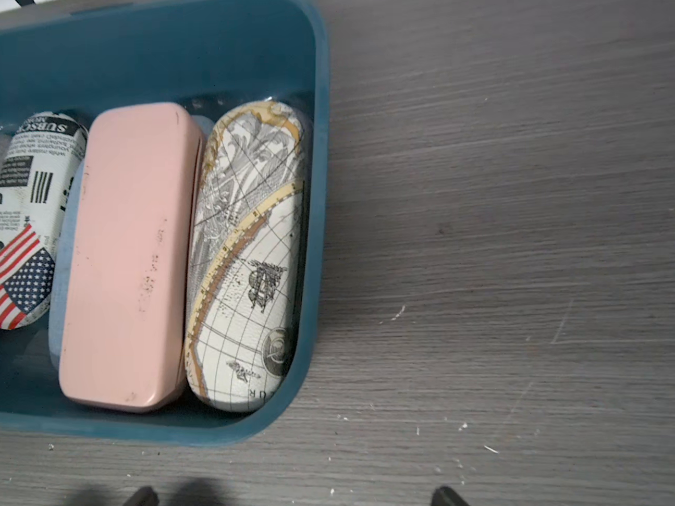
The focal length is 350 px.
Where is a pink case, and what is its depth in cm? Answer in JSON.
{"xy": [132, 258], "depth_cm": 19.5}
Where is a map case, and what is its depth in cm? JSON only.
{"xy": [252, 258], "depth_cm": 17.6}
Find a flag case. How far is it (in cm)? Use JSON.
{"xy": [29, 220], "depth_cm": 25.4}
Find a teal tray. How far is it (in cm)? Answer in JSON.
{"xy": [319, 150], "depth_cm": 18.1}
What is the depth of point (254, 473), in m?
0.228
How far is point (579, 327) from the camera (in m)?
0.203
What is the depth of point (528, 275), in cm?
21.5
